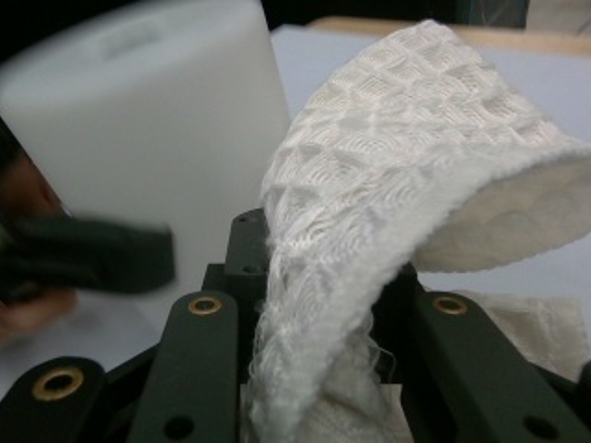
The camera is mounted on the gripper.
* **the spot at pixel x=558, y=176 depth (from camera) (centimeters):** 9.0
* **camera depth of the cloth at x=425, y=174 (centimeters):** 7.4
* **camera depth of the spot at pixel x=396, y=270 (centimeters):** 6.8
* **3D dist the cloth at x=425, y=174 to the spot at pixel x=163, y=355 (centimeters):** 5.4
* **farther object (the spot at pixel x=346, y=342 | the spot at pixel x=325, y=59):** spot at pixel x=325, y=59
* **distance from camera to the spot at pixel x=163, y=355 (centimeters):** 5.9
